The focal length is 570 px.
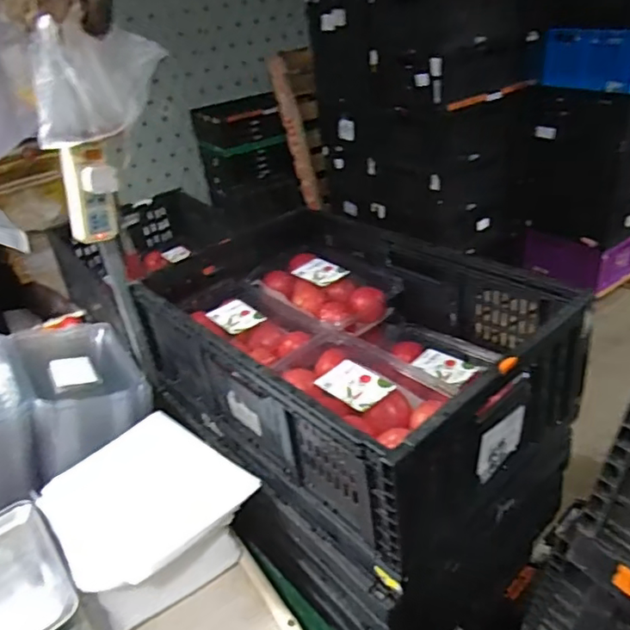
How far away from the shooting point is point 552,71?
2.27m

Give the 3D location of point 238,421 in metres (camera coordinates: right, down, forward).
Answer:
(-0.113, 0.158, 0.842)

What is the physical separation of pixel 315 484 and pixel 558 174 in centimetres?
223.3

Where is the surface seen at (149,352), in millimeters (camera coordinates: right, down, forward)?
(-296, 67, 1011)

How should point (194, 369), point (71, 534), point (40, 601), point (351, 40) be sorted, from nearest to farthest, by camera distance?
point (40, 601), point (71, 534), point (194, 369), point (351, 40)

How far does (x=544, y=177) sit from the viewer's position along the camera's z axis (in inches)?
99.68

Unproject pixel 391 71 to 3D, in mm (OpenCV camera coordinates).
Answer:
(309, -987, 2293)

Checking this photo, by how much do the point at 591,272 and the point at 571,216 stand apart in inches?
10.60

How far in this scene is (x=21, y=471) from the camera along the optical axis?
0.85 metres

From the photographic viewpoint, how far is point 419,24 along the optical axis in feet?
7.10

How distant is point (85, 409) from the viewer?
34.65 inches

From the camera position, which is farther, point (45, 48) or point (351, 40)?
point (351, 40)

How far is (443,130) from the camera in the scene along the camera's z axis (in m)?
2.21

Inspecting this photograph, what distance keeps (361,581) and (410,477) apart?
0.677 ft

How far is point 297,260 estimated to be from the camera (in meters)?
1.11

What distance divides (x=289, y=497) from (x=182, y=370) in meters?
0.30

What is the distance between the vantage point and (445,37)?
2200mm

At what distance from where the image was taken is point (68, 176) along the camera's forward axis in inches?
32.45

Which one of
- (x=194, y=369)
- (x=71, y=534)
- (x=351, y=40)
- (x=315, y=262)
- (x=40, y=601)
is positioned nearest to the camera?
(x=40, y=601)

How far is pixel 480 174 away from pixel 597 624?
2.12m

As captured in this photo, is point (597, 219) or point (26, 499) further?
point (597, 219)

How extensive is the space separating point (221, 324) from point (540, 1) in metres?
1.98

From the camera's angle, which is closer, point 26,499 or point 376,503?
point 376,503
